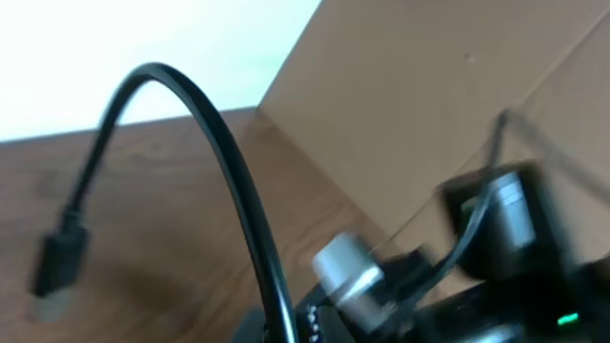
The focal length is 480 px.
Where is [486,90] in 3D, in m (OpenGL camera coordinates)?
(0.307, 0.139, -0.817)

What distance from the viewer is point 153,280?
1.881 feet

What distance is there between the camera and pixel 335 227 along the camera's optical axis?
34.81 inches

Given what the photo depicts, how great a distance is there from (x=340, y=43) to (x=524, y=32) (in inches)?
12.90

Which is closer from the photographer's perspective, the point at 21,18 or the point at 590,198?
the point at 21,18

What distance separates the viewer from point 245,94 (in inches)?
38.86

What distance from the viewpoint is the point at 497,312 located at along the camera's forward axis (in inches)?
11.52

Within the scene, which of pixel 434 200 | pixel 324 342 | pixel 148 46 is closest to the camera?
pixel 324 342

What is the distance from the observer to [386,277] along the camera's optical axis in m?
0.25

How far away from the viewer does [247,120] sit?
993 mm

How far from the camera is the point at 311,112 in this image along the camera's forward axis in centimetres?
100.1

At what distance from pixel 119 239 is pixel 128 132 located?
0.22m

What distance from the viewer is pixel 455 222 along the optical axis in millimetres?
306

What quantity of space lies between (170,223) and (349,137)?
44.0 cm

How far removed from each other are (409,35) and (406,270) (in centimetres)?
68.6

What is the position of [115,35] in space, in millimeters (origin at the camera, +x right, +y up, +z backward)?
(-248, 177, -611)

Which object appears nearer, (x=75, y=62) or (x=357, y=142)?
(x=75, y=62)

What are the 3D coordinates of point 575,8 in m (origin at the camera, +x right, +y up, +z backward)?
(0.409, 0.248, -0.724)

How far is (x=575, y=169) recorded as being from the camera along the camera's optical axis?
0.78m

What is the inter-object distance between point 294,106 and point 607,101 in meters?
0.56

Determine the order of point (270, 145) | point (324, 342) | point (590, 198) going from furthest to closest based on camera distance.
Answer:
point (270, 145) > point (590, 198) > point (324, 342)

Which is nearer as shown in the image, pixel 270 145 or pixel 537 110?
pixel 537 110

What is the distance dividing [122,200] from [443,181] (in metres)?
0.56
